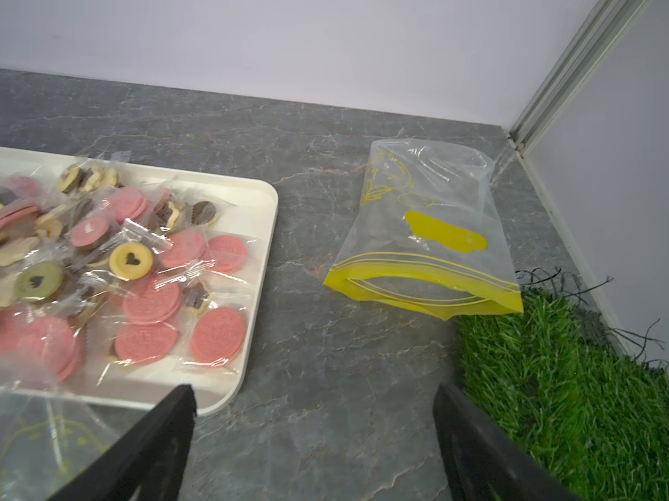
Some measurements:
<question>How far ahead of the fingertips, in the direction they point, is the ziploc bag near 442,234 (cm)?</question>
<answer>17.3cm</answer>
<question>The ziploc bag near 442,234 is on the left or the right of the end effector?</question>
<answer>right</answer>
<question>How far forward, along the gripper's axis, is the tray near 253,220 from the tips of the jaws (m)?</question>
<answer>0.233m</answer>
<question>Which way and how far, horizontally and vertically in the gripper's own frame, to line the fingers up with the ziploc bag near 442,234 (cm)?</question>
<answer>right by 11.8cm and down by 2.0cm</answer>
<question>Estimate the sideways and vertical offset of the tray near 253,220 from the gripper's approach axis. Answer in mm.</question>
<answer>left by 69mm and down by 32mm</answer>
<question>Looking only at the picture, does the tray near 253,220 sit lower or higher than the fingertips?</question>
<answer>higher</answer>
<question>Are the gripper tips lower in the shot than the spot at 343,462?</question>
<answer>no</answer>
